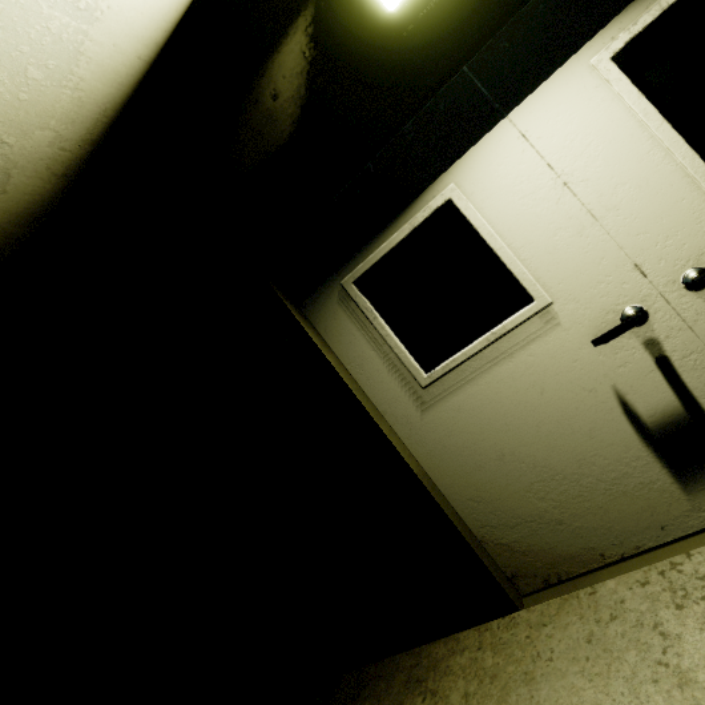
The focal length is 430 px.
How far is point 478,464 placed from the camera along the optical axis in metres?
2.52

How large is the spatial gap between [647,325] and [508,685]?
1832 millimetres

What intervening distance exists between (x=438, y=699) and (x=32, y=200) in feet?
11.5

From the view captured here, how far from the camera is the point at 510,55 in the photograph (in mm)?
1969

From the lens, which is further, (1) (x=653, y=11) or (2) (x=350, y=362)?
(2) (x=350, y=362)

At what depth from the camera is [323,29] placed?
2082 mm

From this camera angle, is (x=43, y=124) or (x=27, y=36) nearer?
(x=27, y=36)

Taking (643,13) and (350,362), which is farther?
(350,362)

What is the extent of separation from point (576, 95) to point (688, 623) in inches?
90.4

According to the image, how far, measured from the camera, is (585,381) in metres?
2.23

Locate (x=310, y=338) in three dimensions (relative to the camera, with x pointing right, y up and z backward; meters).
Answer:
(-0.26, 0.09, -2.54)

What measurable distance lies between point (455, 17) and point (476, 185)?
0.75 m

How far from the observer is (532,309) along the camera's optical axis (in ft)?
7.23

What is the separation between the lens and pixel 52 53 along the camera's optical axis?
167 centimetres

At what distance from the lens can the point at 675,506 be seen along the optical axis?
2.25 metres

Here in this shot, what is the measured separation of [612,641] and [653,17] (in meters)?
2.68

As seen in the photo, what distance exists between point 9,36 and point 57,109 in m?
0.40

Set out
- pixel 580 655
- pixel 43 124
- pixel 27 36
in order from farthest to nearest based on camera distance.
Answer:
1. pixel 580 655
2. pixel 43 124
3. pixel 27 36

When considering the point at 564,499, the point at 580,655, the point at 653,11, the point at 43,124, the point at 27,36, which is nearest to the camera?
the point at 27,36

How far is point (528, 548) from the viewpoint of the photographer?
255 cm

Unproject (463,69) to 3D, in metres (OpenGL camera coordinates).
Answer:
(0.54, 1.39, -2.04)

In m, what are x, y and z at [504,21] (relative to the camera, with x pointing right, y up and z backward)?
(0.69, 1.52, -1.91)

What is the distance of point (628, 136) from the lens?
191 cm
